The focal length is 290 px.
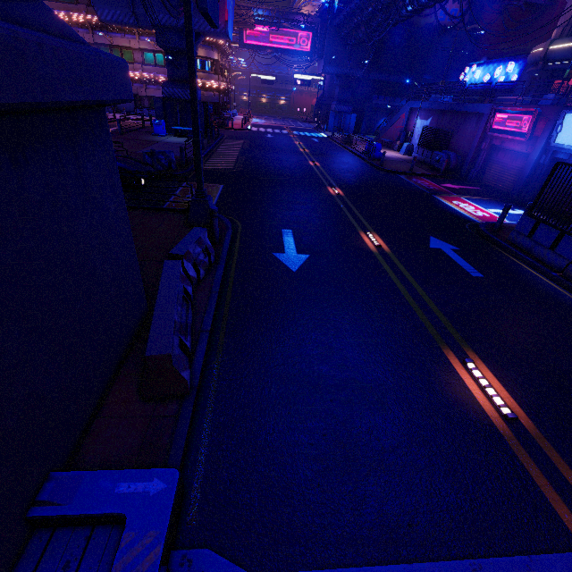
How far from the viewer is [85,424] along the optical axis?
11.7 feet

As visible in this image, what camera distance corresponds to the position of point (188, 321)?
194 inches

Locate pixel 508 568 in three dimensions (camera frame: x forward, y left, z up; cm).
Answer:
(295, -230, -292)

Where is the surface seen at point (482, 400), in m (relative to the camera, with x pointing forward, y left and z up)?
(4.78, -3.28, -1.92)

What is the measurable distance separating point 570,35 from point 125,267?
106 ft

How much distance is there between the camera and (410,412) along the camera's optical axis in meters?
4.46

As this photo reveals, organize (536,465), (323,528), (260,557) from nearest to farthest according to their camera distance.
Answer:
(260,557) < (323,528) < (536,465)

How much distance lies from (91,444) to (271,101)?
90.6 m

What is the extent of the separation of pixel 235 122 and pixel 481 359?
45462 millimetres

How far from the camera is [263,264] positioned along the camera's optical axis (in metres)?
7.96

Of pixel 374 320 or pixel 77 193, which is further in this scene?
pixel 374 320

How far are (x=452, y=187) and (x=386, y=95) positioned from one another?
33855 mm

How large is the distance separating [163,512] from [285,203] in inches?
458

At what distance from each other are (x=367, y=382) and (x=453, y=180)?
21.9m

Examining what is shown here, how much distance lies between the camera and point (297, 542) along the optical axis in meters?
3.03

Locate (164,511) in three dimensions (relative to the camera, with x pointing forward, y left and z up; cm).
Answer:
(279, 118, -220)

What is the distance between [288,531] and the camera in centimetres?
310

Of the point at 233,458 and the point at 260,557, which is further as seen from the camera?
the point at 233,458

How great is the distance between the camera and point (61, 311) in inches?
120

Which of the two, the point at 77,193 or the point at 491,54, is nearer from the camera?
the point at 77,193

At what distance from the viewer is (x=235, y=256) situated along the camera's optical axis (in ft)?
26.7

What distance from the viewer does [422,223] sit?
1214 centimetres

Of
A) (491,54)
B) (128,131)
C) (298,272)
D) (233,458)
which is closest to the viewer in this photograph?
(233,458)
